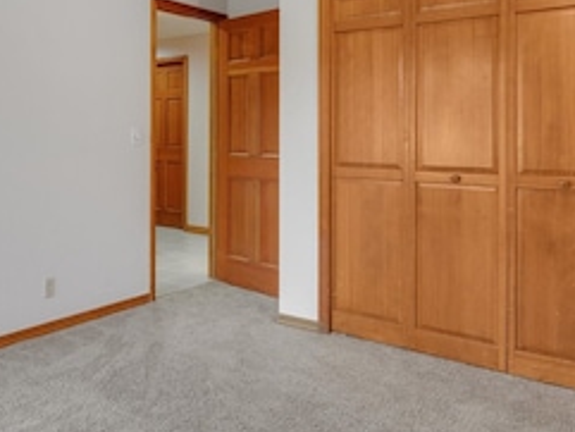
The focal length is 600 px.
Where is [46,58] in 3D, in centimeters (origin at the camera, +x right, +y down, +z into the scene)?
(-155, -101, 357)

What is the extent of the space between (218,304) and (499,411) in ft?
6.85

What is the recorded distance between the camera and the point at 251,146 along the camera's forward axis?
500cm

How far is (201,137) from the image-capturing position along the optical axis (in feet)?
25.6

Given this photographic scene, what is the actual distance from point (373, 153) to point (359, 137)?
0.14m

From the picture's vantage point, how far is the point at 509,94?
3.52m

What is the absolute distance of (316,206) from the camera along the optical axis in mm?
4130

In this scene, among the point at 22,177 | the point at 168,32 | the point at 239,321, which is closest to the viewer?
the point at 22,177

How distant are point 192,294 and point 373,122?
2.02 m

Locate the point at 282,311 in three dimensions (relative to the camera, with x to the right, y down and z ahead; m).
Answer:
(-0.08, 0.63, 4.32)

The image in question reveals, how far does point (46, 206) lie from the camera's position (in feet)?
12.1

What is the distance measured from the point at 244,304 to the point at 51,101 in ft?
6.88

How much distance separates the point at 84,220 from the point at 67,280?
0.42 metres

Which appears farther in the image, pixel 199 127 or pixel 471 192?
pixel 199 127

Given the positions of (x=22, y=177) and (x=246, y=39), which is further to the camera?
(x=246, y=39)

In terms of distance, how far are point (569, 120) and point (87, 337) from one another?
2955 mm

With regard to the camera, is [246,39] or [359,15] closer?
[359,15]

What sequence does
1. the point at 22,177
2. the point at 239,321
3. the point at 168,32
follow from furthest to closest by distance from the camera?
the point at 168,32 → the point at 239,321 → the point at 22,177

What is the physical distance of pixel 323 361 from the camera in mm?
3655

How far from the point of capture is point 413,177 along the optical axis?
3.81 meters

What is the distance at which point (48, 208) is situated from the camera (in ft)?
12.2

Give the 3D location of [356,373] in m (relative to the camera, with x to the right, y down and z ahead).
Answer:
(0.32, 0.82, 3.51)

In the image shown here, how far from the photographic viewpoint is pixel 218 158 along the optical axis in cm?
524
